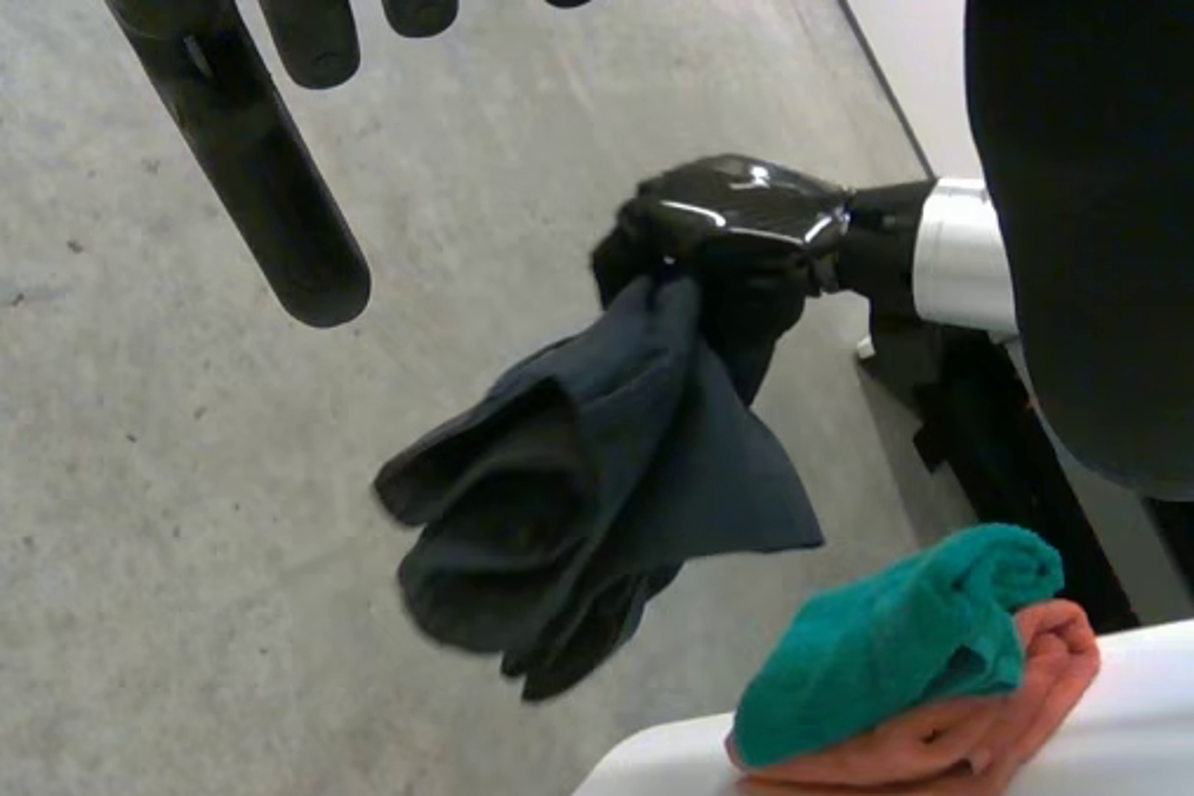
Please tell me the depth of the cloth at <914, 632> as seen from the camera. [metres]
I'd say 0.546 m.
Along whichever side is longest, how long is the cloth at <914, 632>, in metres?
About 0.221 m.
